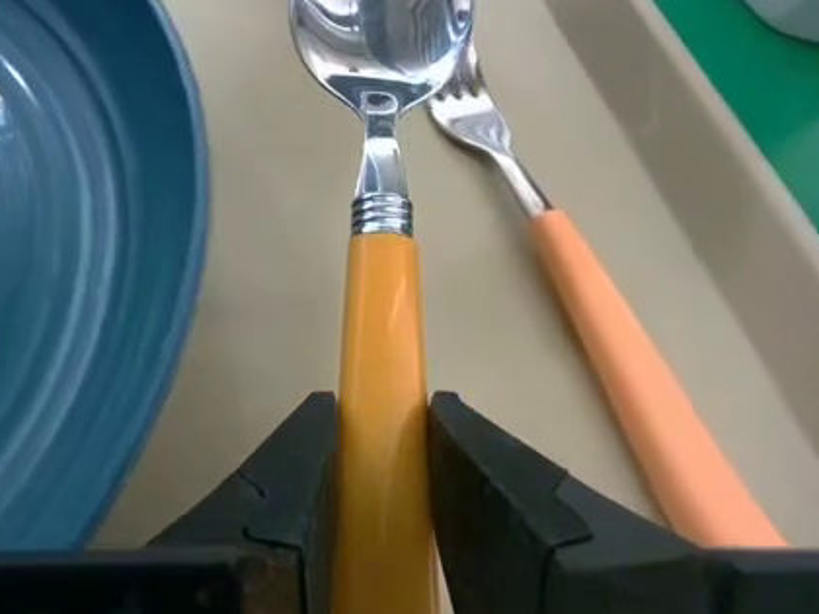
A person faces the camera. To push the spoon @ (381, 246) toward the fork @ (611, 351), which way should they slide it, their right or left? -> Left
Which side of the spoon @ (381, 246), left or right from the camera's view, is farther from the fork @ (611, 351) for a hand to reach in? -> Left
